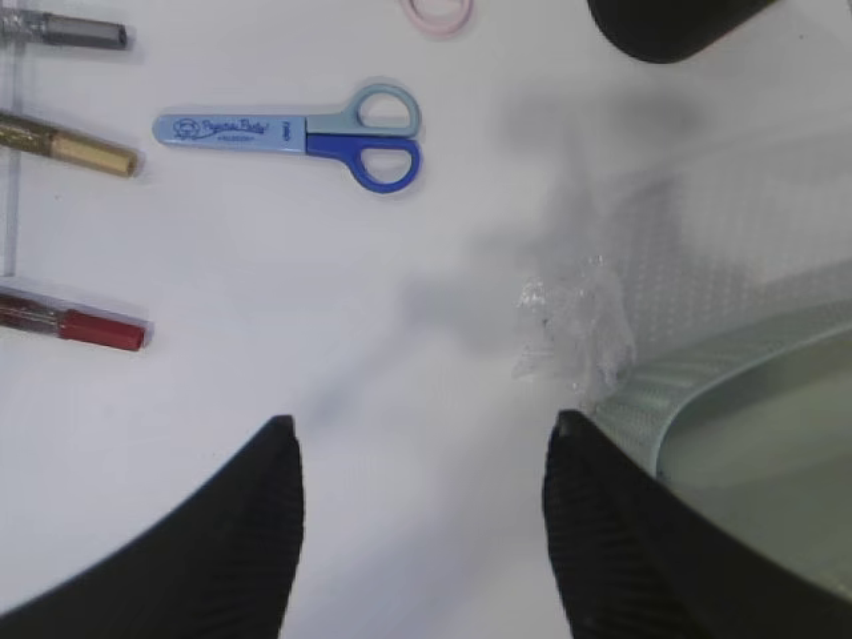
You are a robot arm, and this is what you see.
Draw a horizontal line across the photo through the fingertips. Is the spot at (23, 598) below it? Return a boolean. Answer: True.
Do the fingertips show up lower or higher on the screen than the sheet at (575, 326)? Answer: Lower.
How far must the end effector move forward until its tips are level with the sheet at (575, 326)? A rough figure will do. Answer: 20 cm.
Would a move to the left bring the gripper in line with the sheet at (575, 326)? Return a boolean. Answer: False
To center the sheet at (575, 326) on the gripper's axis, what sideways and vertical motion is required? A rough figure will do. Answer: Right: 8 cm and down: 8 cm.
